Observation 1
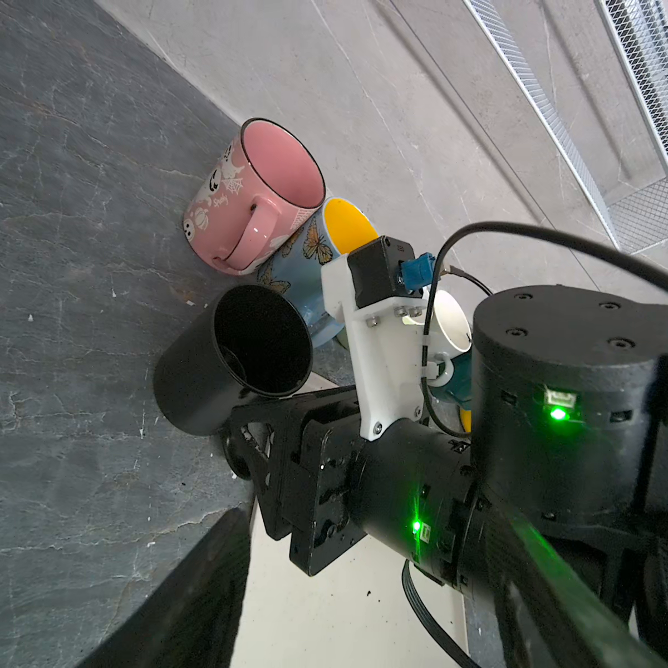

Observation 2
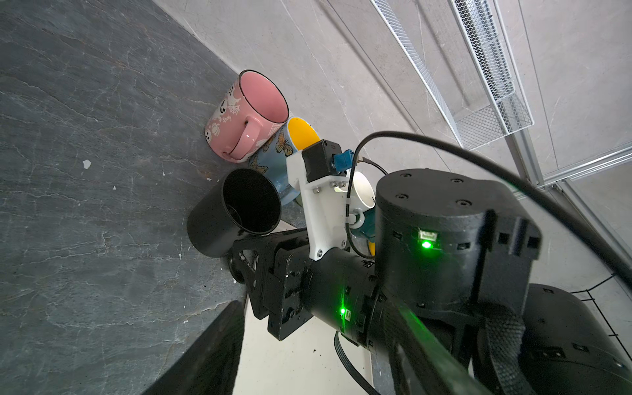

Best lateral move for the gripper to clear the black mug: right.
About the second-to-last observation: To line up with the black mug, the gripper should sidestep left.
